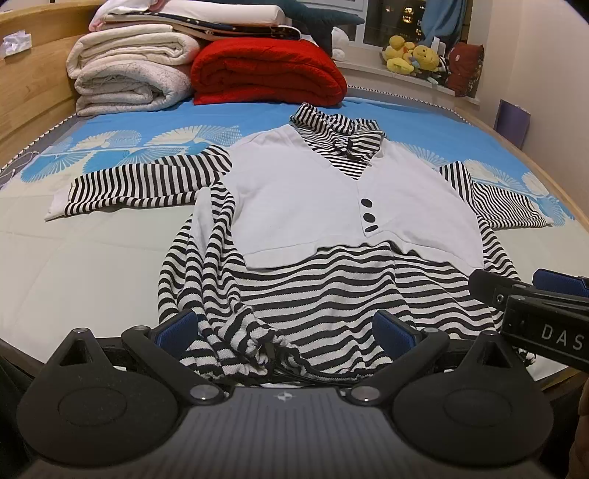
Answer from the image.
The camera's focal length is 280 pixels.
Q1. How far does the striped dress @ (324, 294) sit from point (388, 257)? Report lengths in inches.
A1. 3.9

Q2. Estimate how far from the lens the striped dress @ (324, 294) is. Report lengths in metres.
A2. 0.290

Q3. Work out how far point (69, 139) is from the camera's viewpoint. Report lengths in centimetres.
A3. 67.0

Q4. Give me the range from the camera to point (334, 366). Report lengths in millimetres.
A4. 235

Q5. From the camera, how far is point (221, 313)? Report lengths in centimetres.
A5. 24.9

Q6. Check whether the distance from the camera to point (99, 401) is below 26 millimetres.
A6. no

